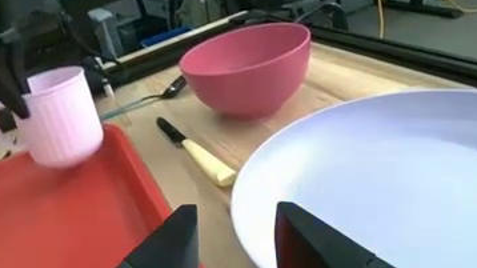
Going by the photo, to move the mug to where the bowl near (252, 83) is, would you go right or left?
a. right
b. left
a
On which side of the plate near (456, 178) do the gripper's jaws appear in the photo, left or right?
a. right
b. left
b
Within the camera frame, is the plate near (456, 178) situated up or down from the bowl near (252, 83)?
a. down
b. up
a
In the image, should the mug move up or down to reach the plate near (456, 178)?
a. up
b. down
b
